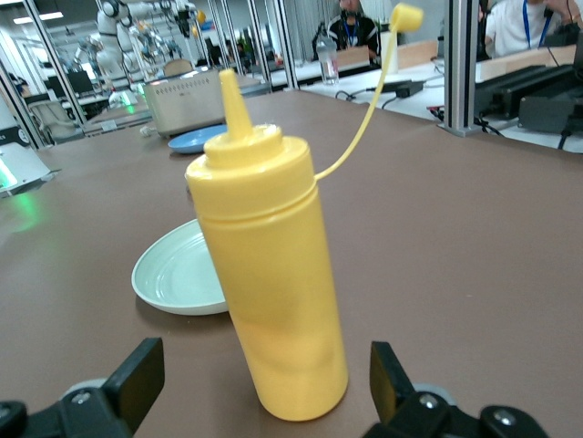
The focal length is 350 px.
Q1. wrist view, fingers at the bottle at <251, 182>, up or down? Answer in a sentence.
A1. To point straight at the bottle at <251, 182>, the robot's hand shifts in its camera picture up.

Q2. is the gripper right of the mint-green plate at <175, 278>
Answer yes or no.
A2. yes

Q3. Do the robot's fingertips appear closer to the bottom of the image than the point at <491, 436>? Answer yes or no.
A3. No.

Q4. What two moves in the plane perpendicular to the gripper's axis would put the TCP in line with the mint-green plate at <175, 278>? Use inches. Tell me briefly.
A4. Shift 4.5 inches left and 1.1 inches down.

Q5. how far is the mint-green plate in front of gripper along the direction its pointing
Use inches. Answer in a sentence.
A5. The gripper's remaining advance to be level with the mint-green plate is 8.4 inches.

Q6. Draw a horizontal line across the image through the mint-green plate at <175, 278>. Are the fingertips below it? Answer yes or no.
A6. Yes.

